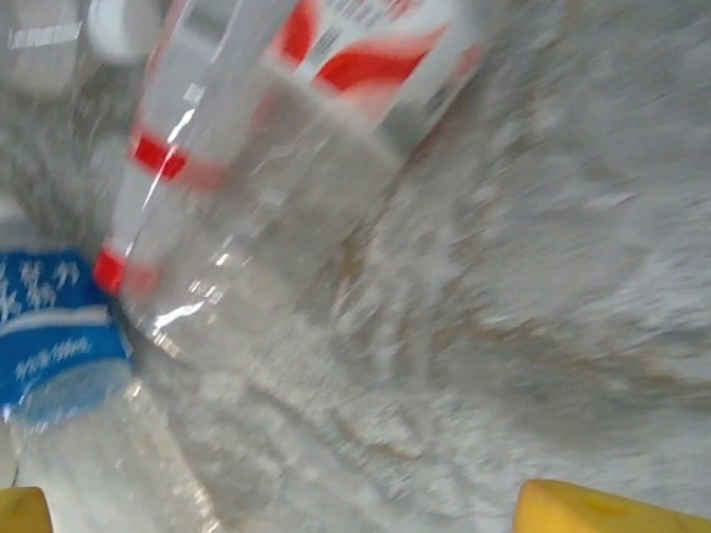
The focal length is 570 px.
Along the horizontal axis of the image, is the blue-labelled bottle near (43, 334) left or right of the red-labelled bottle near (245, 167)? left
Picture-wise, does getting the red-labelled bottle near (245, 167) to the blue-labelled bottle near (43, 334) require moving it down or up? down
